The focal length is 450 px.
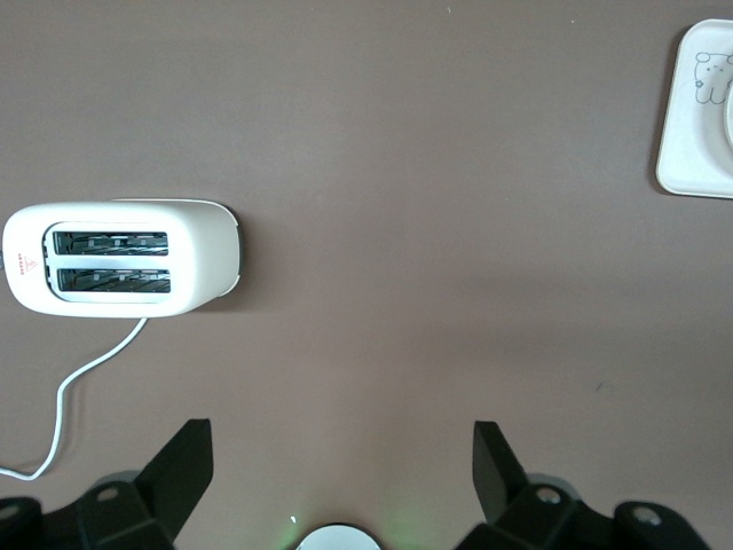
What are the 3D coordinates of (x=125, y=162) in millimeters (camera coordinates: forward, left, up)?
(620, 344, 166)

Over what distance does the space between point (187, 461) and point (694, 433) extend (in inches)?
30.89

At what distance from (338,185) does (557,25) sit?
359 millimetres

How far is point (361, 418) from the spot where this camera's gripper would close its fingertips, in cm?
52.9

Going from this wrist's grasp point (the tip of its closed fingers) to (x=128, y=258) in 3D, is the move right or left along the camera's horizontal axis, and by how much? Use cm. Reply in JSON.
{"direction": "left", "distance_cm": 25.8}

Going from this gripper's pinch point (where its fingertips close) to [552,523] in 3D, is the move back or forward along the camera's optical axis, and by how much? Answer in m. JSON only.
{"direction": "back", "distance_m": 0.069}

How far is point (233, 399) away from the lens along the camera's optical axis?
2.201 ft

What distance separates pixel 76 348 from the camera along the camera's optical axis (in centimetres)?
66.2

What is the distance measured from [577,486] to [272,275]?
0.569 m

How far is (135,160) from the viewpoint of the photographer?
620 mm

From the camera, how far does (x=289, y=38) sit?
0.592m

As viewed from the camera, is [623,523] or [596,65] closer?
[623,523]

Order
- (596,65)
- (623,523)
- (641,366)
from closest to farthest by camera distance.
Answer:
1. (623,523)
2. (596,65)
3. (641,366)

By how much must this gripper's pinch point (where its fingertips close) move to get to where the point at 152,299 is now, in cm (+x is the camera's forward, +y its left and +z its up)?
(32.7, 23.1, 4.0)

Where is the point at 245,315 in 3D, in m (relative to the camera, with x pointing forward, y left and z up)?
(0.651, 0.182, -0.052)

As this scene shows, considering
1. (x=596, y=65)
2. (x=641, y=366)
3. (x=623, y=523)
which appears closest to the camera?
(x=623, y=523)

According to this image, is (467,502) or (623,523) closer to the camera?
(623,523)

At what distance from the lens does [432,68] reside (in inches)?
23.42

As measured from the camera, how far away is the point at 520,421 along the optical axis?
668 millimetres

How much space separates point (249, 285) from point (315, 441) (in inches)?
10.18

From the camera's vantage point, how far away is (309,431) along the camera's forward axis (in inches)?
26.63

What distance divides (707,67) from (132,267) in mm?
765

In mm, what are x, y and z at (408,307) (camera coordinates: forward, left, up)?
(645, -55, -40)

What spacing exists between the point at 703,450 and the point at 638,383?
152 millimetres

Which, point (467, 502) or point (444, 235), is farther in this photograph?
point (467, 502)

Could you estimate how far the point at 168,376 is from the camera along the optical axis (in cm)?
66.7

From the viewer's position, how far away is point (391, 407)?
668 mm
